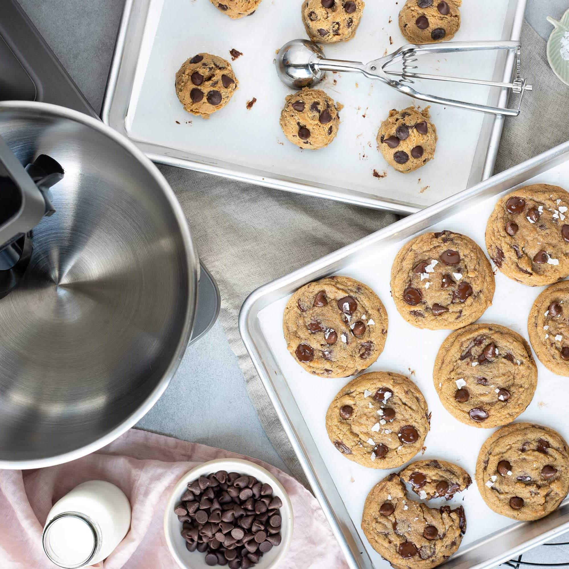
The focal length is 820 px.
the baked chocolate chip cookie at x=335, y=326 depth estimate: 68.4 cm
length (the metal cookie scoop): 22.0 cm
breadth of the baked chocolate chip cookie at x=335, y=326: 8.7 cm
